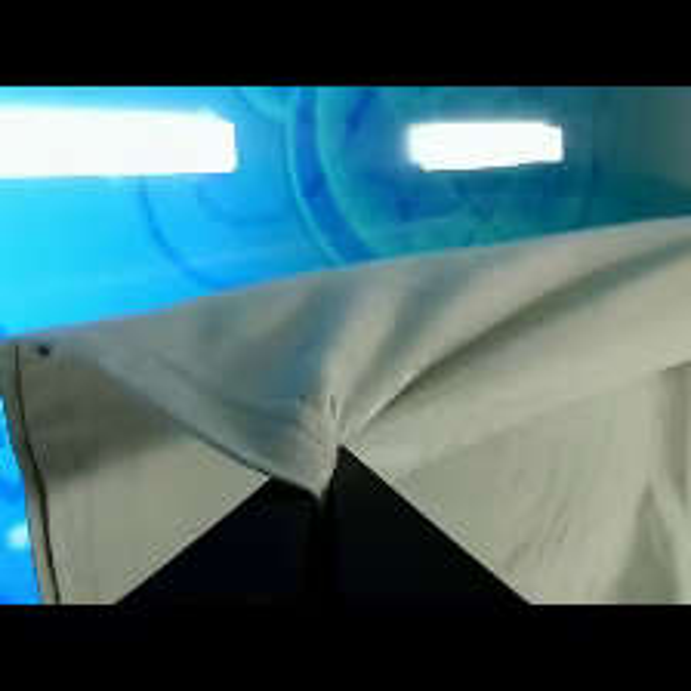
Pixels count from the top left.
What's farther from the viewpoint: the spot at pixel (442, 161) or the spot at pixel (168, 186)?
=> spot at pixel (442, 161)
How much farther than the spot at pixel (66, 269) is the spot at pixel (550, 165) from the camera? (in inches)
=> 7.7
Compute the depth of the spot at pixel (266, 195) in camera coordinates. (in inches)
=> 13.9
At what distance from the camera does the spot at pixel (313, 165) appear? (in inches)
=> 14.6
What's the depth of the spot at pixel (609, 186) in this frame? (in inches)
=> 21.1
